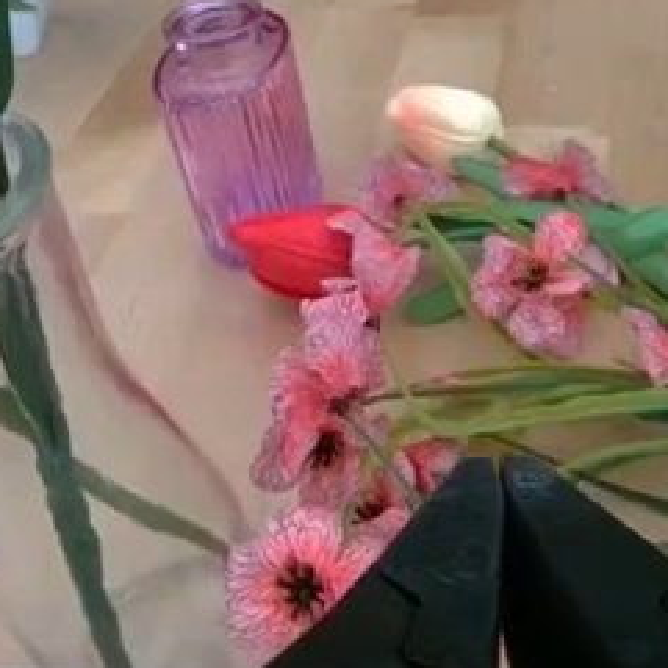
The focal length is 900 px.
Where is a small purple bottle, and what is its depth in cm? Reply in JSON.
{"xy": [228, 90], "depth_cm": 29.1}
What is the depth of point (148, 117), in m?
0.414
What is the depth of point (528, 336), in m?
0.256
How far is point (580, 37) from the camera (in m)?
0.420
